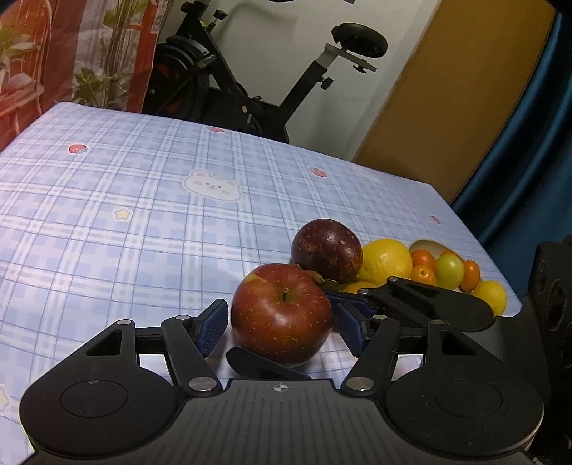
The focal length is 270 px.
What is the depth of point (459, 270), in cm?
26.8
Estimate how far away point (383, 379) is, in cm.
6.2
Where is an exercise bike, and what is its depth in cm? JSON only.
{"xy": [267, 112], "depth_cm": 100.6}
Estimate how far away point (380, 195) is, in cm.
44.5
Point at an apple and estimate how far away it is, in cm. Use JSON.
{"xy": [282, 315], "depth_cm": 12.1}
